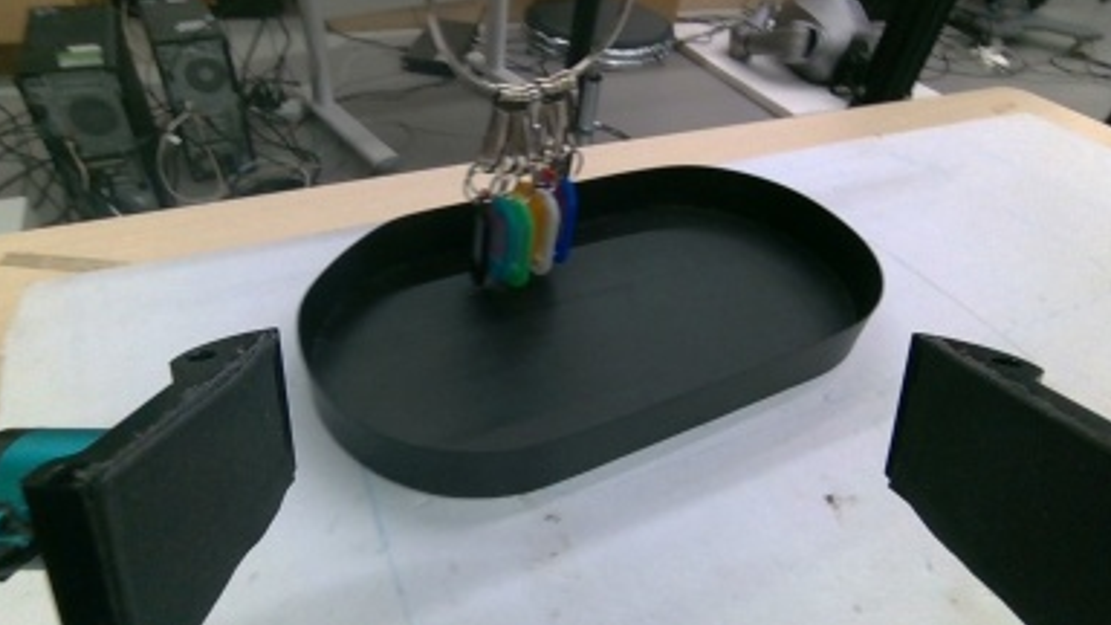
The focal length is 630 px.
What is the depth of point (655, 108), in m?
2.112
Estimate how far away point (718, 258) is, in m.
0.368
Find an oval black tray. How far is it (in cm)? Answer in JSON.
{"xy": [490, 389], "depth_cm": 28.2}
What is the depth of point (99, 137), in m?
1.267
